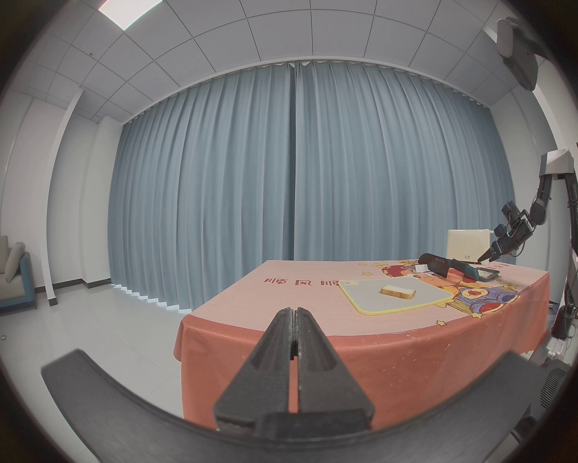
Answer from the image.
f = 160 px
Which is further off, the spot at pixel (151, 158) or the spot at pixel (395, 126)?
spot at pixel (151, 158)
Estimate the camera's range to the spot at pixel (334, 139). (in m) Just the number.
1.24
distance camera the spot at pixel (167, 143)
(in m) Just the number.
1.44
